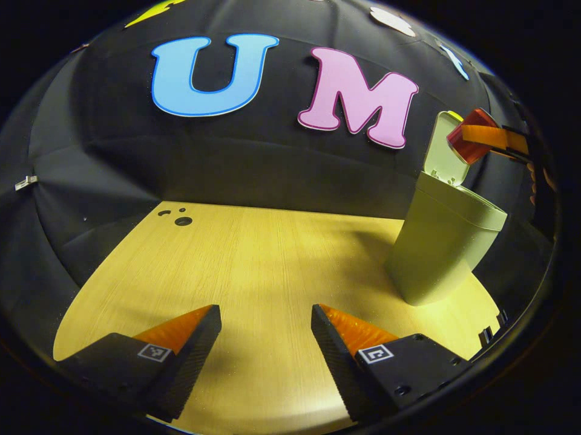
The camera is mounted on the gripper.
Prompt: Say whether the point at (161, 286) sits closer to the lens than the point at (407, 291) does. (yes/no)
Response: Yes.

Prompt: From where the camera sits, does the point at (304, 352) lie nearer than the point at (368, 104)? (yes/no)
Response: Yes.

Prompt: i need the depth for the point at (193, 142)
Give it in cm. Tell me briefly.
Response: 45.2 cm or so.

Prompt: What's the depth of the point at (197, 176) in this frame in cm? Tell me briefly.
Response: Somewhere near 53.4 cm.

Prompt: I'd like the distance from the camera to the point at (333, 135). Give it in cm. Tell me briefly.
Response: Estimated at 48.7 cm.

